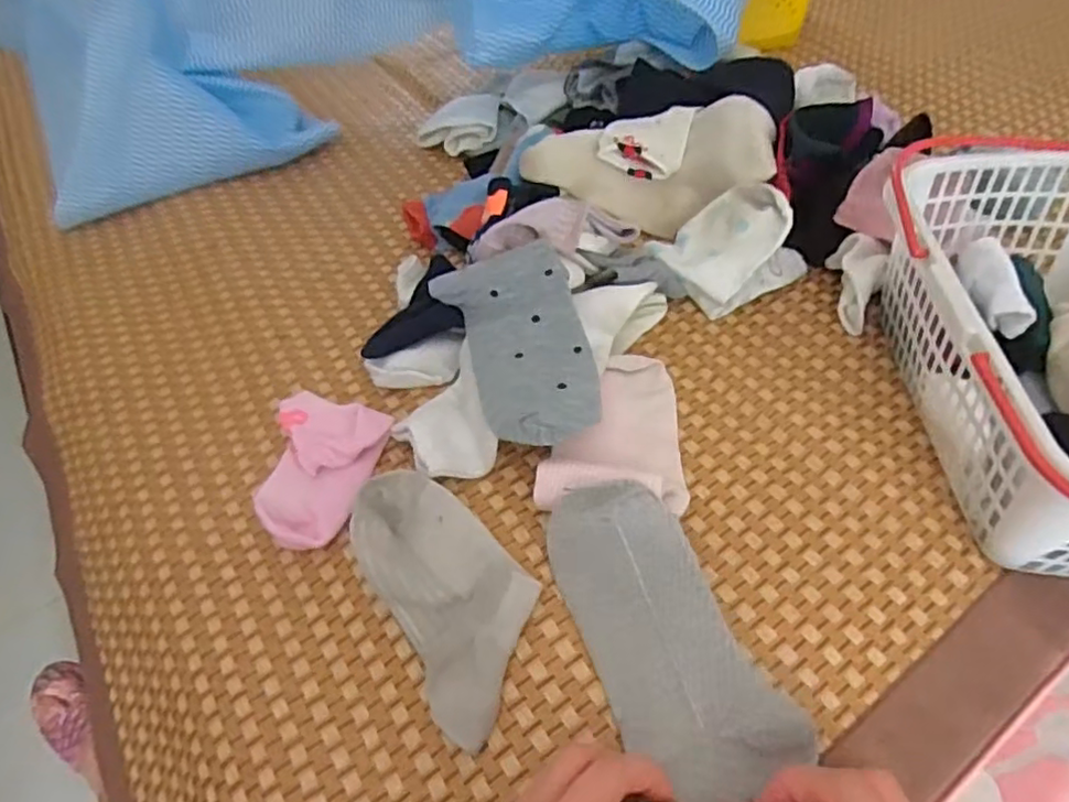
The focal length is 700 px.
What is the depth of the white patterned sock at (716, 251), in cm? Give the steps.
Endpoints: (677, 277), (792, 208)
Physical size ≈ 10.4 cm
Apparent size = √((792 - 677)² + (277 - 208)²) = 134 px
Distance from the camera = focal length × physical size / apparent size = 700 × 10.4 / 134 = 54.3 cm
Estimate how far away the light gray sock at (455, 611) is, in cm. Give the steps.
Endpoints: (368, 480), (491, 733)
Physical size ≈ 16.0 cm
Apparent size = √((491 - 368)² + (733 - 480)²) = 281 px
Distance from the camera = focal length × physical size / apparent size = 700 × 16.0 / 281 = 39.9 cm
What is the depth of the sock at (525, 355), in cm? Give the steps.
Endpoints: (484, 259), (565, 440)
Physical size ≈ 13.1 cm
Apparent size = √((565 - 484)² + (440 - 259)²) = 198 px
Distance from the camera = focal length × physical size / apparent size = 700 × 13.1 / 198 = 46.3 cm
